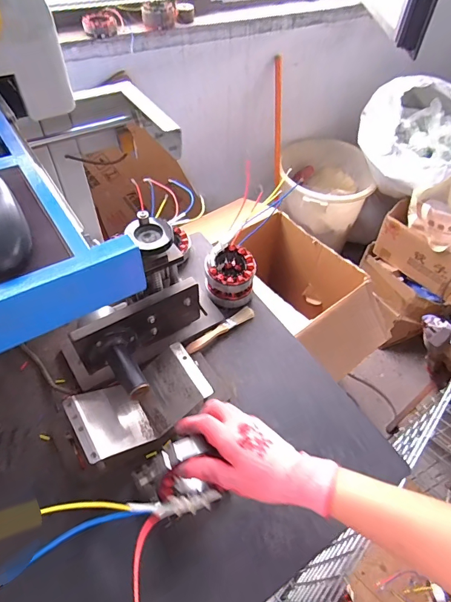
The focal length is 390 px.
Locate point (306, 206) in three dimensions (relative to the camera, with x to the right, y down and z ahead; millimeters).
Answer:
(304, -354, 1482)

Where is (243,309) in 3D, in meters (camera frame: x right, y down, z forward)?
(0.034, 0.017, 0.709)

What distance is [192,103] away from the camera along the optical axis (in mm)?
1341

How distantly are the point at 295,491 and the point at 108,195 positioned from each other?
1277mm

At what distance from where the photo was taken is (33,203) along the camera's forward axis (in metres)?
0.321

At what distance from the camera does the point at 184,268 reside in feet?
2.585

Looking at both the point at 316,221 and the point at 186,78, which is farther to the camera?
the point at 316,221

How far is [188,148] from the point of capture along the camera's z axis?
145.4 cm

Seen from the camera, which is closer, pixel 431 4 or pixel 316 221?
pixel 431 4

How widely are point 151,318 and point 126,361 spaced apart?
74mm

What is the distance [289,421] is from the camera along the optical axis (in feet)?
1.970

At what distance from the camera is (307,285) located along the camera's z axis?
1.374 m

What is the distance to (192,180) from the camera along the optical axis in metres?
1.530

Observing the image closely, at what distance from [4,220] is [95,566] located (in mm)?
420

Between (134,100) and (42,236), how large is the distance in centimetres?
31.9

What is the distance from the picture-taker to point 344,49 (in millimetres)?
1531

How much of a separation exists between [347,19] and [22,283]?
1512 mm

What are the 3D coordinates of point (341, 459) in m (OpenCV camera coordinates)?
(0.172, 0.234, 0.564)

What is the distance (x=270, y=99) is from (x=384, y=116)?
1.317ft

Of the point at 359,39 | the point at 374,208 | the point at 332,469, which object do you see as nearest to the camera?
the point at 332,469

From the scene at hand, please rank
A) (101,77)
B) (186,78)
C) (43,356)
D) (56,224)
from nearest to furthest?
(56,224), (43,356), (101,77), (186,78)

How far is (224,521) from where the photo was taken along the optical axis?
0.503 meters

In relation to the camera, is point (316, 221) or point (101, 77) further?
point (316, 221)
